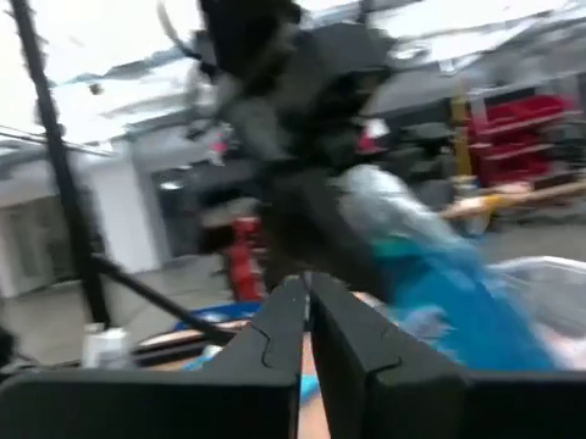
Operator: Give me the depth of the spot at pixel [336, 110]. (Unit: m)
Robot: 0.23 metres
Operator: Give me the depth of the spot at pixel [485, 179]. (Unit: m)
Robot: 4.51 metres
Operator: Give me the depth of the spot at pixel [321, 326]. (Unit: m)
Robot: 0.09 metres
Operator: Give me the depth of the spot at pixel [154, 326]. (Unit: m)
Robot: 3.74 metres
Operator: Give me the depth of the spot at pixel [43, 128]. (Unit: m)
Robot: 0.70 metres
Operator: Give me the depth of the spot at pixel [173, 144]. (Unit: m)
Robot: 5.33 metres
Operator: distance the spot at pixel [43, 128] and the spot at pixel [121, 185]
(Unit: m)
Robot: 4.95 metres
